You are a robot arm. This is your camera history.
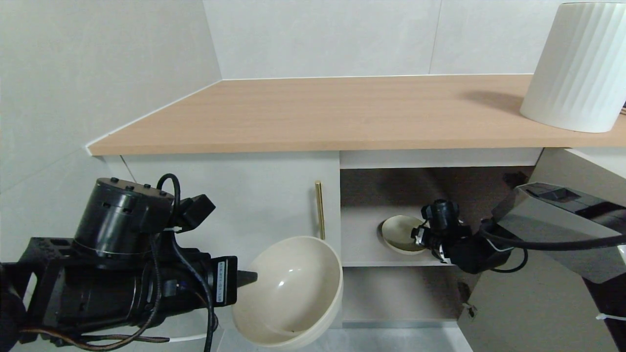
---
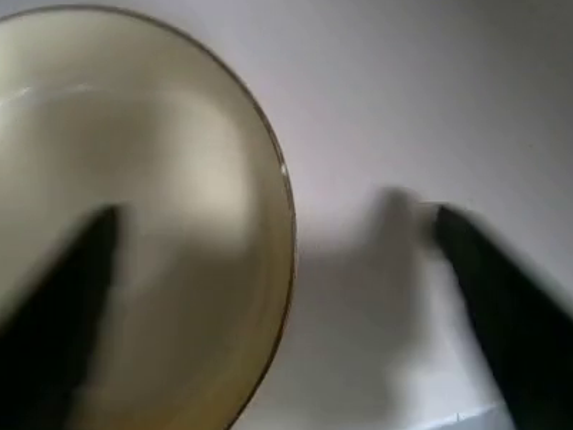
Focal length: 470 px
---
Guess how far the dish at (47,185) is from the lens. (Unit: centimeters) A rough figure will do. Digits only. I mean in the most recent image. 17
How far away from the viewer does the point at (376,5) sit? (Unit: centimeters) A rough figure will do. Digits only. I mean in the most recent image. 18
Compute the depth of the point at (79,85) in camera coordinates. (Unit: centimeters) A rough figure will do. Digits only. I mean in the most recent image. 17
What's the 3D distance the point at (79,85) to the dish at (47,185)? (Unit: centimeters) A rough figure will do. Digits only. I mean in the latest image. 4
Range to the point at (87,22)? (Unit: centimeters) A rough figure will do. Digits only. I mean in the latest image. 16
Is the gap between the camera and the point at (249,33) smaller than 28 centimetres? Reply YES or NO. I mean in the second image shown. YES
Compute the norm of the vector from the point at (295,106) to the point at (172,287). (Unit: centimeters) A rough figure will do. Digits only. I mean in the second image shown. 8
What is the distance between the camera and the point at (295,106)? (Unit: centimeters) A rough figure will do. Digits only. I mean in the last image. 18
